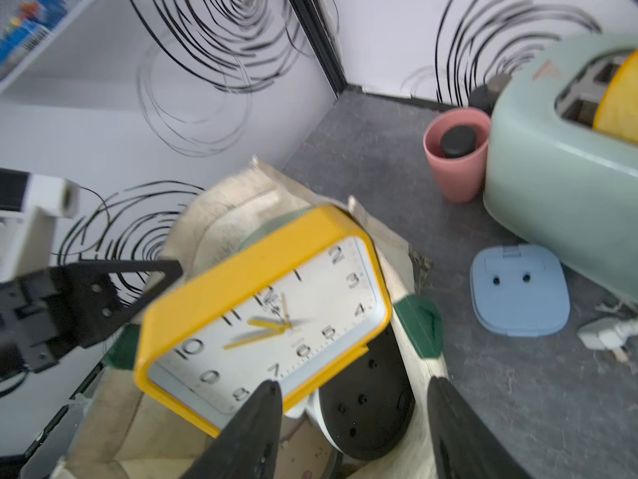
For the yellow square alarm clock seen at [264, 316] and the blue compact seen at [519, 290] to be equally far from the camera by moving only the blue compact seen at [519, 290], should the blue compact seen at [519, 290] go toward the camera or away from the camera?
toward the camera
Assuming they are the same real size, which would fill more of this camera's frame, the yellow square alarm clock seen at [264, 316] or the blue compact seen at [519, 290]?
the yellow square alarm clock
If the picture were mirrored horizontally, on which side of the blue compact seen at [519, 290] would the yellow square alarm clock seen at [264, 316] show up, left or right?
right
Suppose the yellow square alarm clock seen at [264, 316] is rotated so it points at the blue compact seen at [519, 290]. Does it then point right or left in the camera's view?
right
